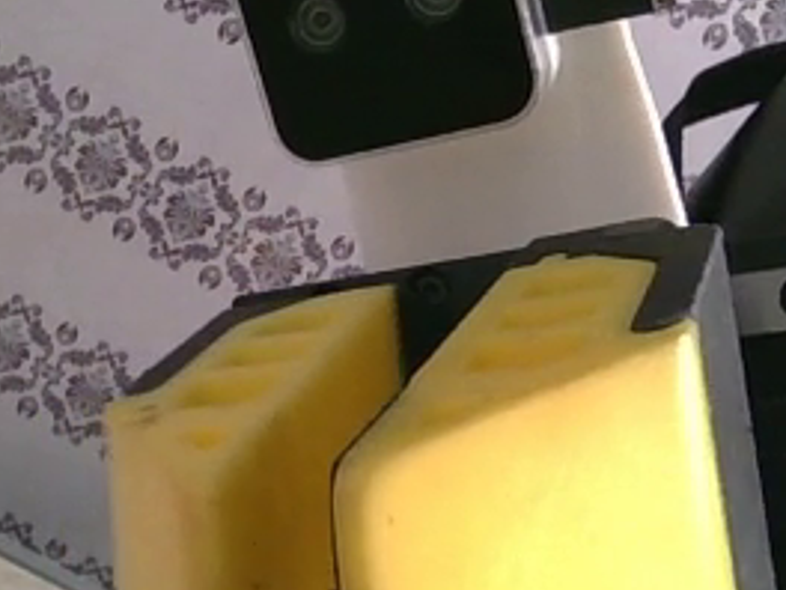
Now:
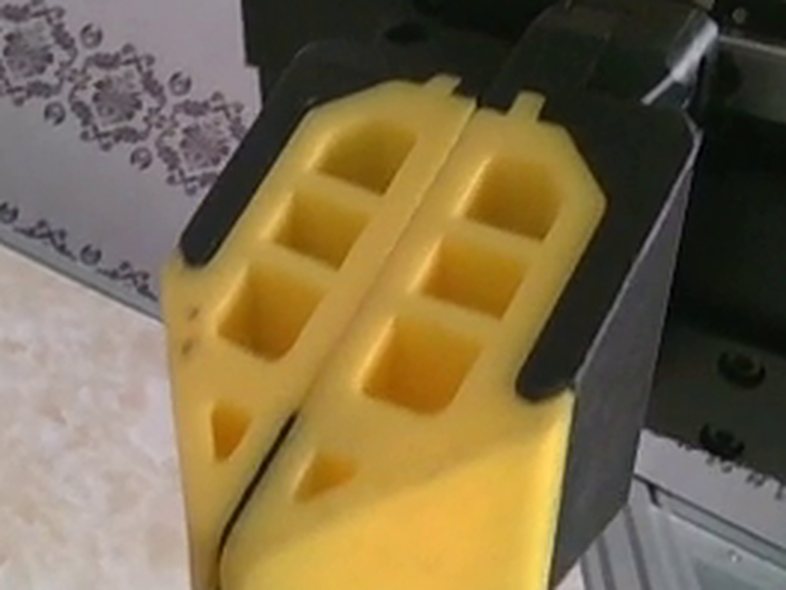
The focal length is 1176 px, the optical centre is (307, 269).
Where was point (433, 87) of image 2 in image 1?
moved
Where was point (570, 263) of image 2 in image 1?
moved
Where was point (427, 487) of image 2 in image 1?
moved
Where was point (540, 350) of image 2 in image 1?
moved
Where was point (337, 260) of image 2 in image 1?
moved
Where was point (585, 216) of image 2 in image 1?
moved
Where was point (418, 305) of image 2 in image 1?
moved
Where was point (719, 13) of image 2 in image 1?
hidden
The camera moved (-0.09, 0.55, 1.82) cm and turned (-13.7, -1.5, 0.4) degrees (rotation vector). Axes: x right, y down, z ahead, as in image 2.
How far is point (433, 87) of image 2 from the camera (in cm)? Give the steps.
Match in image 1: it moved, so can't triangulate
Depth by eye ≈ 14.6 cm
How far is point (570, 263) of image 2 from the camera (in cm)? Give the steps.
Match in image 1: it moved, so can't triangulate
Depth by eye ≈ 12.7 cm
